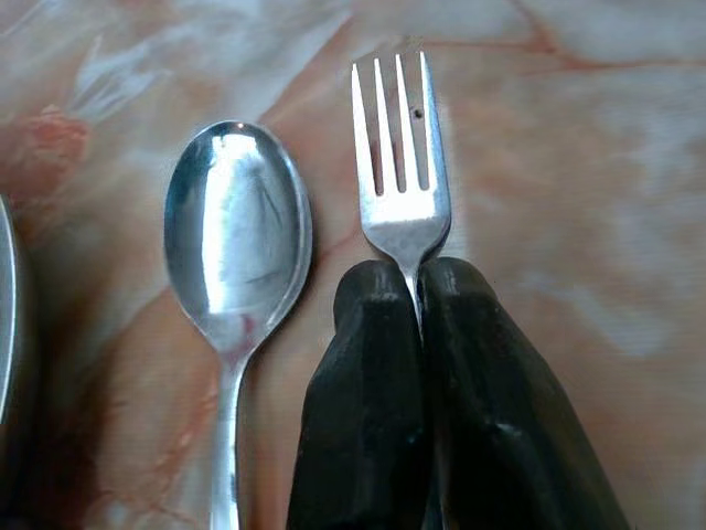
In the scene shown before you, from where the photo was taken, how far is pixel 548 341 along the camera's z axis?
0.333 feet

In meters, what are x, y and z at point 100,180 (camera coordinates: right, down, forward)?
(-0.088, -0.029, 0.152)

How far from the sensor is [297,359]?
4.39 inches

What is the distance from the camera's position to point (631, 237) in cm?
10.6

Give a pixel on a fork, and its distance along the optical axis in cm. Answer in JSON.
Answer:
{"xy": [406, 220], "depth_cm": 12.0}

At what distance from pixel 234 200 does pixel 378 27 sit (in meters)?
0.085

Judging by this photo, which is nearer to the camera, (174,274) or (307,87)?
(174,274)

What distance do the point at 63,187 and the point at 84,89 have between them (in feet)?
0.157

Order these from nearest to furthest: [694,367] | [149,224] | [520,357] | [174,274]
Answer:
[520,357] → [694,367] → [174,274] → [149,224]

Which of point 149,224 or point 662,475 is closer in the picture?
point 662,475

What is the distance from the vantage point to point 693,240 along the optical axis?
10.3 centimetres

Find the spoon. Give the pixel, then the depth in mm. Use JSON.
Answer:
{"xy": [234, 232], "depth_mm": 112}

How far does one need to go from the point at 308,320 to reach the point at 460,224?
4.7cm

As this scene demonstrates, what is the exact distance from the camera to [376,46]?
0.148 m

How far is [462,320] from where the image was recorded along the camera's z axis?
2.99 inches

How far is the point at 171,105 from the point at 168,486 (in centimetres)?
12.6

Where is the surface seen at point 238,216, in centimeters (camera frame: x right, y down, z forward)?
(-2.9, -1.2, 11.3)

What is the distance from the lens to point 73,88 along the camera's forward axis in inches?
7.01

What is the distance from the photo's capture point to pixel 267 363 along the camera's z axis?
0.369ft
